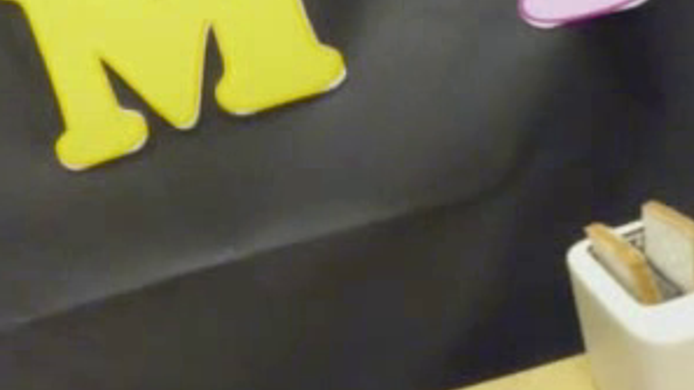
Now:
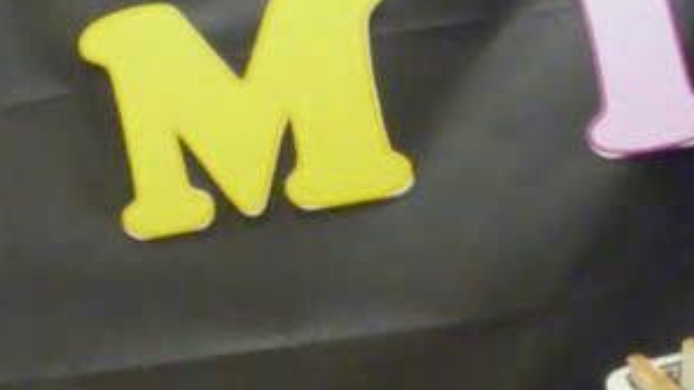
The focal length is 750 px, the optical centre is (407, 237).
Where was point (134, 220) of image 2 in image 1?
[67, 151]
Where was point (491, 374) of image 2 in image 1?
[450, 262]
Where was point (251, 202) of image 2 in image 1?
[183, 114]
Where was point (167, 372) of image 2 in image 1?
[122, 303]
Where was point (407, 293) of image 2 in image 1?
[353, 191]
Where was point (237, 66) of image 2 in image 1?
out of view
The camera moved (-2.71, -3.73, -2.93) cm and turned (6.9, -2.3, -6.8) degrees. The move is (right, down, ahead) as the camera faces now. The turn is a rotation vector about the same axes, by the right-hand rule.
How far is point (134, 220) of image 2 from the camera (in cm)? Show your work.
Match in image 1: (67, 151)
Lens distortion: too large to triangulate
Depth ≈ 89.9 cm
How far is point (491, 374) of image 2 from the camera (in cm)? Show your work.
Match in image 1: (450, 262)
Lens distortion: too large to triangulate
Depth ≈ 93.9 cm
